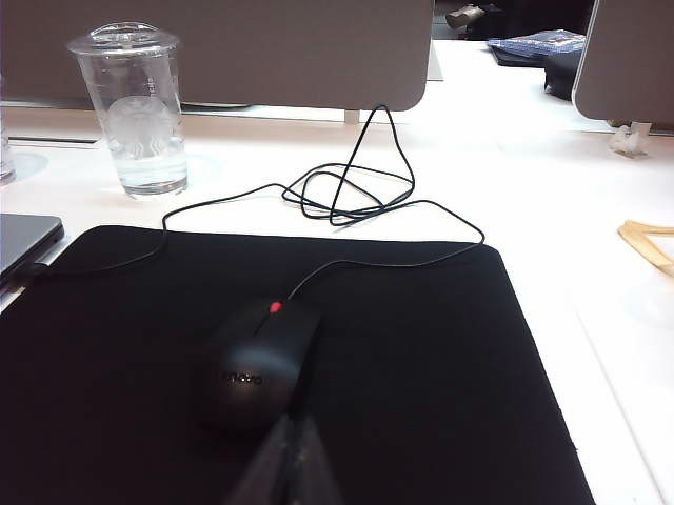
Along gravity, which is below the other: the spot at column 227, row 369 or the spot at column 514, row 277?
spot at column 514, row 277
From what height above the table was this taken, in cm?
22.2
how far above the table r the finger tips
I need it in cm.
13.9
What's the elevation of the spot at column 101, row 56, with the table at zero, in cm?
14.0
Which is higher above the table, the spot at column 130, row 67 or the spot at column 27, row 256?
spot at column 130, row 67
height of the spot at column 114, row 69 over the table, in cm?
12.9
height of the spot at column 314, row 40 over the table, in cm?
11.2
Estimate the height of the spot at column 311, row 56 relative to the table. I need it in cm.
9.3
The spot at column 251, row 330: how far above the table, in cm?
3.1
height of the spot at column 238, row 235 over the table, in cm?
0.0
